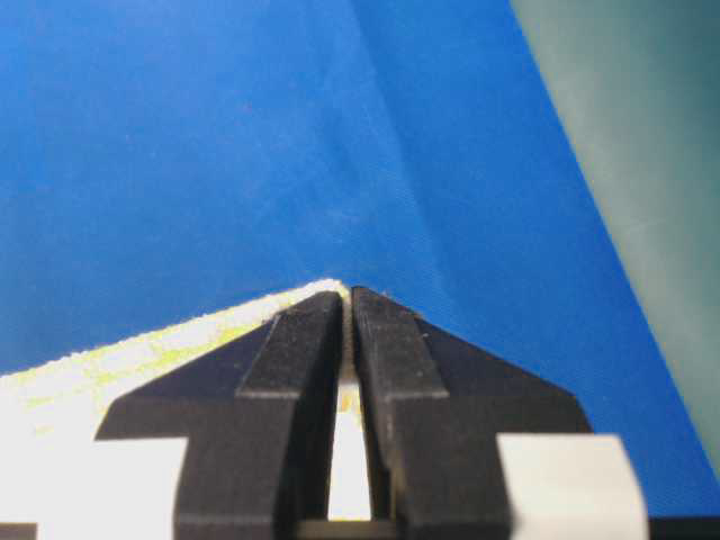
the spot at x=595, y=192 camera distance:
30.8 cm.
lens-to-spot at x=396, y=195 distance:
30.0 cm.
estimated depth of the spot at x=641, y=224:
30.2 cm.
the spot at x=213, y=213 camera range:
28.7 cm.
depth at the spot at x=425, y=335:
11.4 cm.
the spot at x=278, y=258 to the spot at x=396, y=195 straight line:
5.6 cm.
point-to-point distance the spot at x=213, y=213–the spot at x=635, y=280:
17.1 cm.
the spot at x=635, y=280 distance from lens:
29.6 cm.
